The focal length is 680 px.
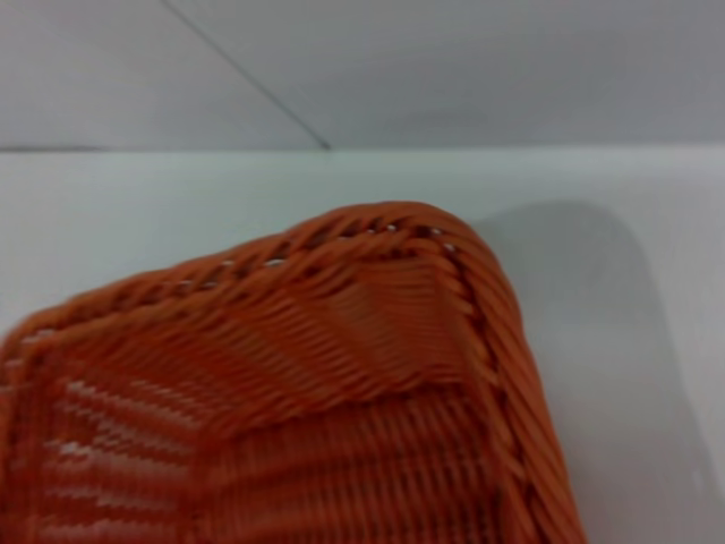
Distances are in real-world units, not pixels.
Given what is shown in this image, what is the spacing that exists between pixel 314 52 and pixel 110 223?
0.198 meters

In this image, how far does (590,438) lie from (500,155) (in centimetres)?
12.9

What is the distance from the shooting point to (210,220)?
14.65 inches

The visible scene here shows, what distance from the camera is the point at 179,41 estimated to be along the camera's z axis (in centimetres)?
28.5

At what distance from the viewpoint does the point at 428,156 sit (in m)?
0.329

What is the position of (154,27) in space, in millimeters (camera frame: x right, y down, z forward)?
(-87, -99, 279)

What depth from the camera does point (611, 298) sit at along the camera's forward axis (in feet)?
0.900

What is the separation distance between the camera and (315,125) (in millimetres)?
333

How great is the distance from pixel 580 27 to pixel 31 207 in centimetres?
36.3

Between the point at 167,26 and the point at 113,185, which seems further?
the point at 113,185

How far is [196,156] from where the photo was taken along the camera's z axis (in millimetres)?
390

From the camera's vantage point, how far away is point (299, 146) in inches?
14.00

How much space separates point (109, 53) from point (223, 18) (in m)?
0.079

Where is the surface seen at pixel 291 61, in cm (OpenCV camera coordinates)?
(-3.2, -8.7, 28.2)

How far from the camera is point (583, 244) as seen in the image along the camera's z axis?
0.935 feet

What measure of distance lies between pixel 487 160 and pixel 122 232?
0.711 ft

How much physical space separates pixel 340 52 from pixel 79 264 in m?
0.229

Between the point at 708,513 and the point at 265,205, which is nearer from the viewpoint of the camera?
the point at 708,513

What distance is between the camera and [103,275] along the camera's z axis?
39.7cm

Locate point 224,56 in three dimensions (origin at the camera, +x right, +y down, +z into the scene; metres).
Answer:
(-0.061, -0.091, 0.289)

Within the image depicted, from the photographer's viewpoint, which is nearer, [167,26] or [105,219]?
[167,26]
